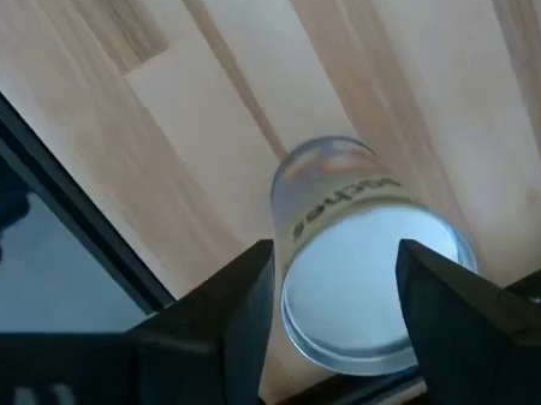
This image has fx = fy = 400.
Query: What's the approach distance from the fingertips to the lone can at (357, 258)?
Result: Something like 0.013 m.
